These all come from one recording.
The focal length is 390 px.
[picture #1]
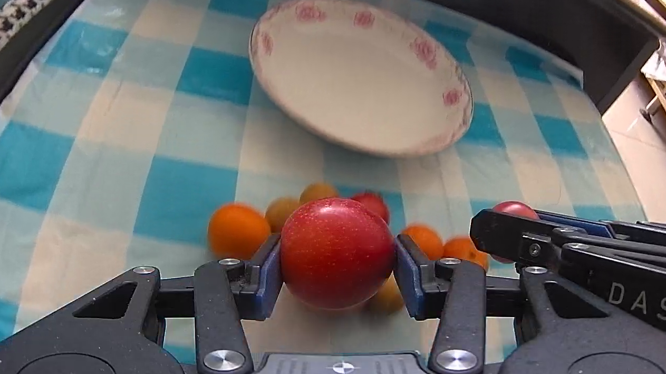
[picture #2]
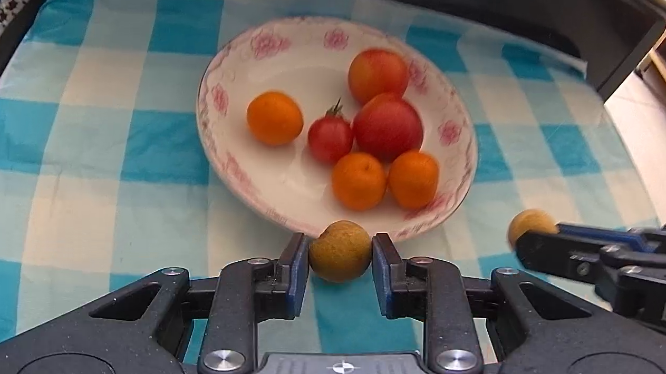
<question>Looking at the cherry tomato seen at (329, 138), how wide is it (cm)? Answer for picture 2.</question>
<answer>About 3.0 cm</answer>
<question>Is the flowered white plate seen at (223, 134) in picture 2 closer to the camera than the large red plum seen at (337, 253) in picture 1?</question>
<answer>No</answer>
